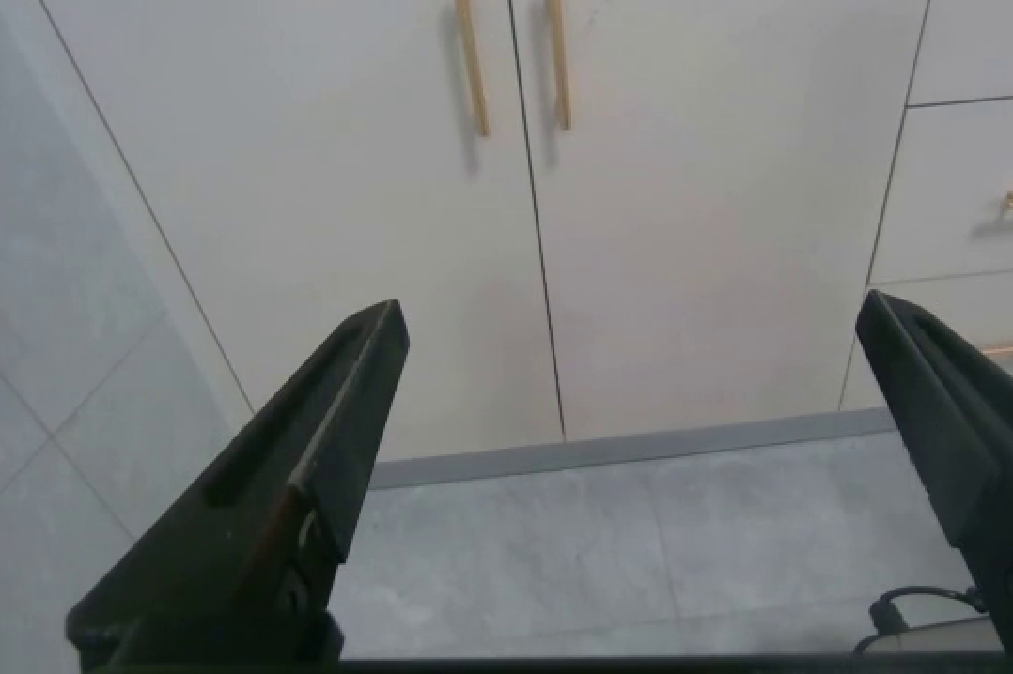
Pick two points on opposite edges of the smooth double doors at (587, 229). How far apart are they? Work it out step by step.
True size ≈ 81.2 cm
Edges: (162, 229), (874, 229)
Apparent size = 874 − 162 = 712 px
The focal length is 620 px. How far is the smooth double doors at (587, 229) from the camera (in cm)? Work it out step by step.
Distance from the camera = focal length × true size / apparent size = 620 × 81.2 / 712 = 70.7 cm
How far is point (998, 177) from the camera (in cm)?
73.3
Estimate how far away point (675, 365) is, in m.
0.852
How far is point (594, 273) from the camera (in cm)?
75.1
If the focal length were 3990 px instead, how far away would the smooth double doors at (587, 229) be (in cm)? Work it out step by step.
Distance from the camera = focal length × true size / apparent size = 3990 × 81.2 / 712 = 455.0 cm
